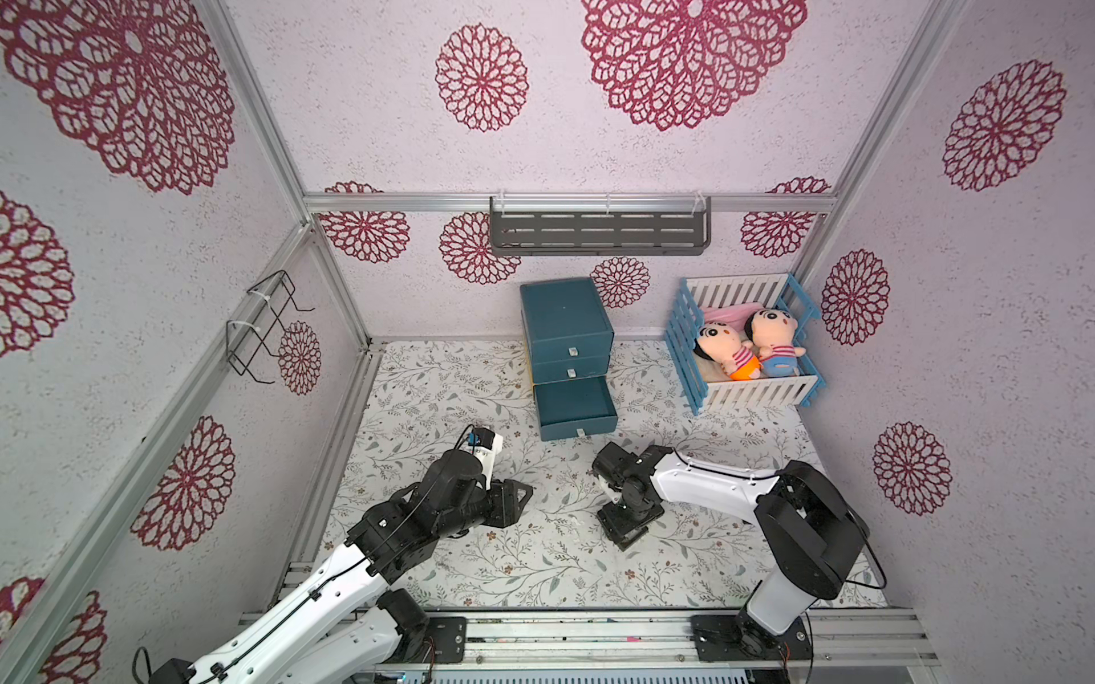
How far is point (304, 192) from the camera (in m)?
0.931
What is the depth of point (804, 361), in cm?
107.1
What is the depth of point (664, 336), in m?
1.249
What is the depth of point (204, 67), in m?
0.697
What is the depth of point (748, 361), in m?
1.043
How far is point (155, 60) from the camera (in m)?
0.610
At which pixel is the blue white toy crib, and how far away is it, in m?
(737, 340), 1.049 m
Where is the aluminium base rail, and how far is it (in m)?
(877, 637), 0.773 m
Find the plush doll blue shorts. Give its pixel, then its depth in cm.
(771, 331), 104.2 cm
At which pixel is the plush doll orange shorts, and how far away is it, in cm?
(738, 358), 104.2 cm
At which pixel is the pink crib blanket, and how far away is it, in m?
(737, 314), 1.148 m
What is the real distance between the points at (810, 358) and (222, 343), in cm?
125.8
